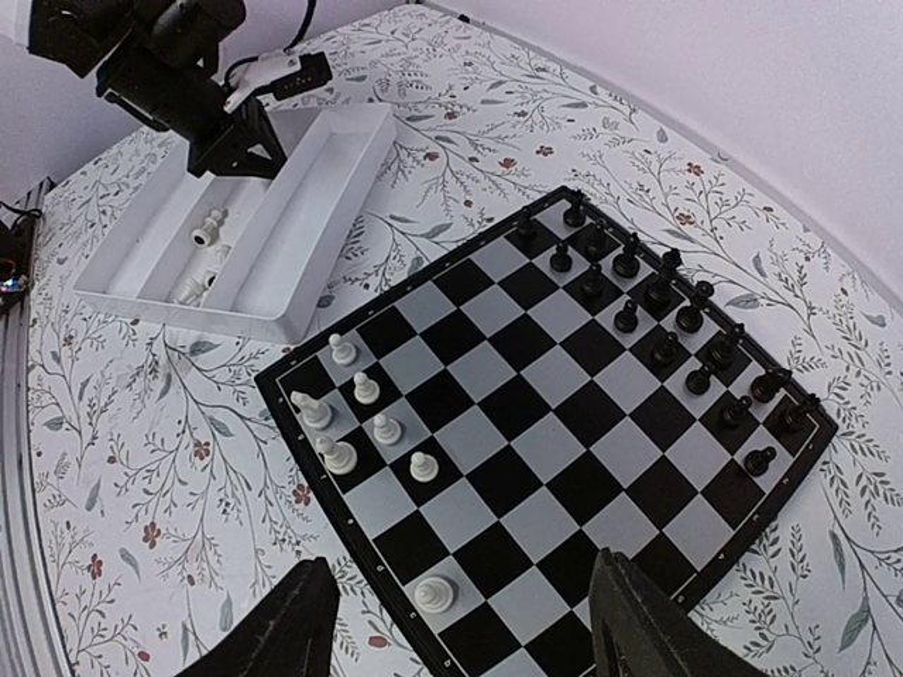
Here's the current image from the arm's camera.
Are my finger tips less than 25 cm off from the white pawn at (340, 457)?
Yes
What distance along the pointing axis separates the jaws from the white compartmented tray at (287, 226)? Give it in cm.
About 34.9 cm
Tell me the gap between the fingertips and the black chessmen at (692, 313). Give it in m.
About 0.254 m
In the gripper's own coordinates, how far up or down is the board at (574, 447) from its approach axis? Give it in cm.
Down: 8.1 cm
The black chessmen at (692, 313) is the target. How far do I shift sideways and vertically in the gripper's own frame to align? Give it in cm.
Right: 15.4 cm, down: 2.2 cm
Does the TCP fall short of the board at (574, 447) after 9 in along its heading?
No
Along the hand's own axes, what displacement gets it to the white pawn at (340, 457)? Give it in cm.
Left: 6.5 cm, down: 8.7 cm, forward: 14.6 cm
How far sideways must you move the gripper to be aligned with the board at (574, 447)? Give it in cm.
Right: 6.8 cm
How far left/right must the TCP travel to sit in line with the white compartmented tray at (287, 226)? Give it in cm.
Left: 14.9 cm
